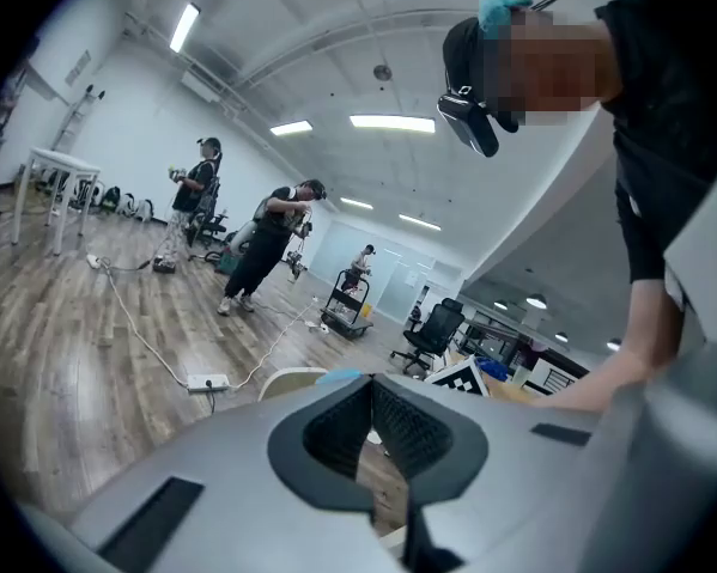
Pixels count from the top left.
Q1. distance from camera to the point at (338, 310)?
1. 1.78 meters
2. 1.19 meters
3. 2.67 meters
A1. 3

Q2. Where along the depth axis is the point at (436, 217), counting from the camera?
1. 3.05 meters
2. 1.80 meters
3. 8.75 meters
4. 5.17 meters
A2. 4

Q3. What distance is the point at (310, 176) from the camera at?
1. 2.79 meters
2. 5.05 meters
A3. 2

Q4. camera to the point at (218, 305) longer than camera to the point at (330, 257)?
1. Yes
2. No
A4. 2

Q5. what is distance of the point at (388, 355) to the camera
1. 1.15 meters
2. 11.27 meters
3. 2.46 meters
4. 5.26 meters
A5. 3

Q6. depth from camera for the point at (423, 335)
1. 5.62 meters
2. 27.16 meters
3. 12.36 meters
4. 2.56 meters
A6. 4

